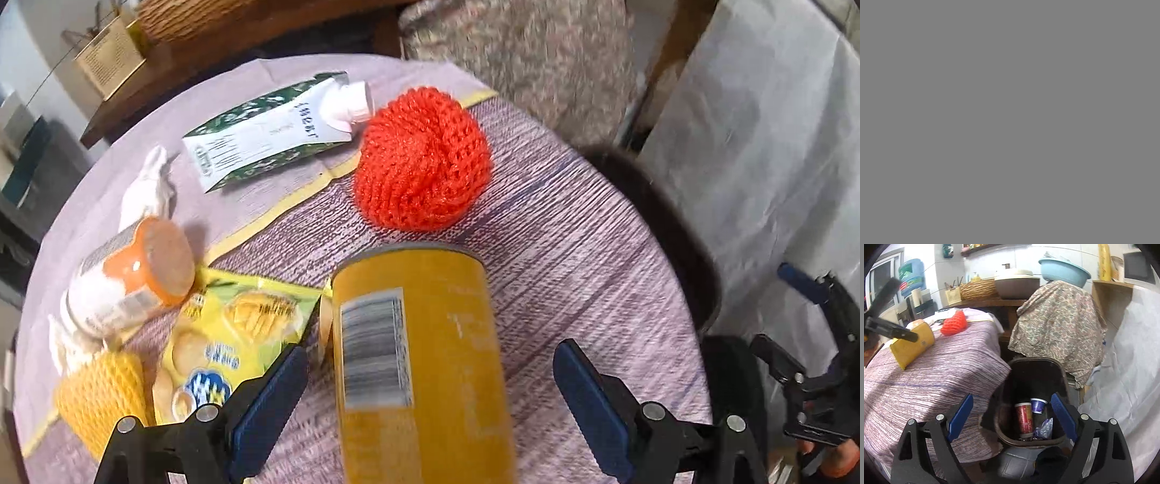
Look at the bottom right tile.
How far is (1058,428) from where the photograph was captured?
1.047 ft

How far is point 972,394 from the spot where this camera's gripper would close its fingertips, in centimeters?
9.4

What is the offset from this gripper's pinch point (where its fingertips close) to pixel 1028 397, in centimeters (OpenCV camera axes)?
(8.2, 13.3, 41.9)

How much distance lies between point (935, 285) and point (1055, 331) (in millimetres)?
1093

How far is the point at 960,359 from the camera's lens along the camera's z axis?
0.19m

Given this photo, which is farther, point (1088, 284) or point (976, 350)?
point (1088, 284)

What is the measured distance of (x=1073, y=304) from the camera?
0.46 m

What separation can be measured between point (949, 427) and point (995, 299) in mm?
721

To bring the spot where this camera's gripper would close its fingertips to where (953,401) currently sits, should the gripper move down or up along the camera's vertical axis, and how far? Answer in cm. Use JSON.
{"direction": "down", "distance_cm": 2.0}

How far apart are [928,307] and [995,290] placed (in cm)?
65.4

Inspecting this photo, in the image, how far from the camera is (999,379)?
244 mm

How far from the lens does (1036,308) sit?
54.9 cm

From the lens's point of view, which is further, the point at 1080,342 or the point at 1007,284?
the point at 1080,342

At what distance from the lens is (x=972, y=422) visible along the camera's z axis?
202 millimetres

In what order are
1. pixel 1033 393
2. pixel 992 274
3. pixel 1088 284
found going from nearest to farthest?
pixel 1033 393 → pixel 1088 284 → pixel 992 274

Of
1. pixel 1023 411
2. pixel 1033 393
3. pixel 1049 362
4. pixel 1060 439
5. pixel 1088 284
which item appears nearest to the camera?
pixel 1060 439

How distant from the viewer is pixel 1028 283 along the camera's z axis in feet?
1.58

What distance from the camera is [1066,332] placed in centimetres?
56.2

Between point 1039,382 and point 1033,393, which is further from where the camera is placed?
point 1033,393

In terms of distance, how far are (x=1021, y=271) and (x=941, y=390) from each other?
633 millimetres

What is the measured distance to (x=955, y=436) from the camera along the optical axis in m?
0.06

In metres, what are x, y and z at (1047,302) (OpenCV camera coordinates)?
(0.178, -0.311, 0.503)

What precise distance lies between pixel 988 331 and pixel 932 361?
0.15 m

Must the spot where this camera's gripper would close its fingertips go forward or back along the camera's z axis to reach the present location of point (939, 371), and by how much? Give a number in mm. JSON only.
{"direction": "forward", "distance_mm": 35}

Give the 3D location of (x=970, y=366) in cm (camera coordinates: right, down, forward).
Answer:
(-6.9, 0.5, 17.9)

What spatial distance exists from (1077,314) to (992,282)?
56.4 cm

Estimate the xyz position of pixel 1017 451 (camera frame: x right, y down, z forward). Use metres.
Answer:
(0.032, 0.579, 0.583)
